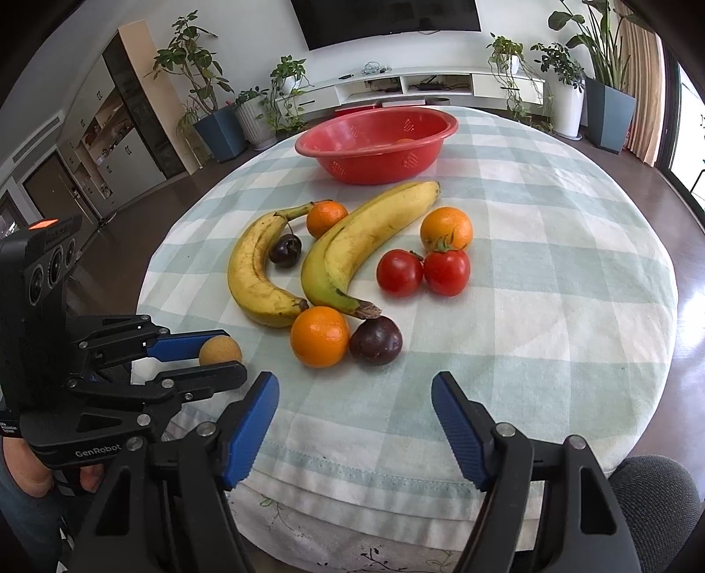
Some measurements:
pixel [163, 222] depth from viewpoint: 177 centimeters
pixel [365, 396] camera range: 14 centimeters
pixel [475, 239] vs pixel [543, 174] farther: pixel [543, 174]
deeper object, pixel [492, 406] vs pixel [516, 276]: pixel [516, 276]
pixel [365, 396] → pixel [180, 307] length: 22 centimeters
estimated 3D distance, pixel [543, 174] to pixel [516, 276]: 18 centimeters
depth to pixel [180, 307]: 24 centimeters
